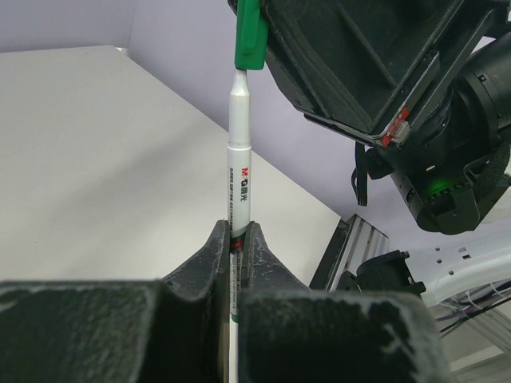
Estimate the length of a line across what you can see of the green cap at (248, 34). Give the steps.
Real size ≈ 1.1 cm
Endpoints: (236, 34), (267, 35)
Size in the image = √((267 − 236)² + (35 − 34)²) = 31 px
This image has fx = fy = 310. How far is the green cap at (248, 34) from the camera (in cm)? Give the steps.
Depth = focal length × real size / size in the image = 310 × 1.1 / 31 = 11.0 cm
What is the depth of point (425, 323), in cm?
3.3
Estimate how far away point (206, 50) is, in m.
0.71
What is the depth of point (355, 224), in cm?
70.0
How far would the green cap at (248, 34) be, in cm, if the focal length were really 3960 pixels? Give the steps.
Depth = focal length × real size / size in the image = 3960 × 1.1 / 31 = 140.5 cm
